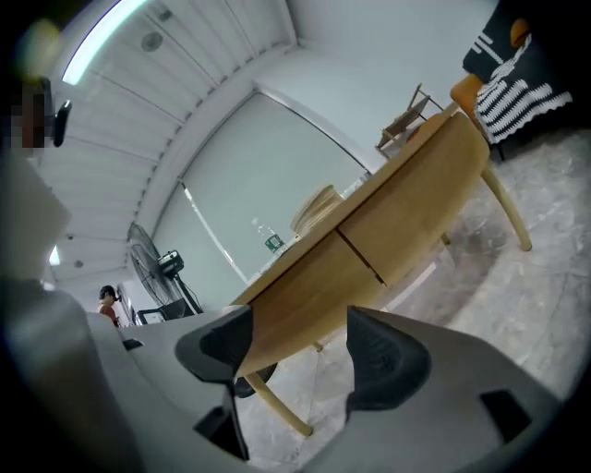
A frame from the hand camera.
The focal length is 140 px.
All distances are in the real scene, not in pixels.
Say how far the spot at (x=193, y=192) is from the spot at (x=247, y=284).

Approx. 1.63 m.

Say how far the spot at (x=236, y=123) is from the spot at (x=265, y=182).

Approx. 1.18 m.

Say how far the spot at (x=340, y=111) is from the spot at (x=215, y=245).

Approx. 2.22 m.

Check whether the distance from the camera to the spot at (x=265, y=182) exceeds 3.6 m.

No.

